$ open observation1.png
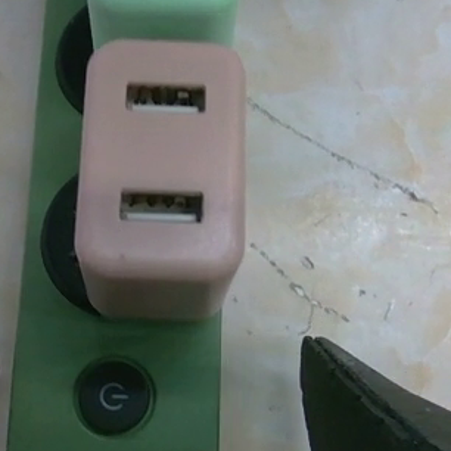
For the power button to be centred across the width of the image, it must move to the right.
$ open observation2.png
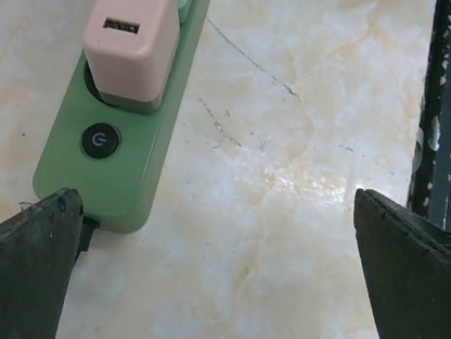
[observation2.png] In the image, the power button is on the left.
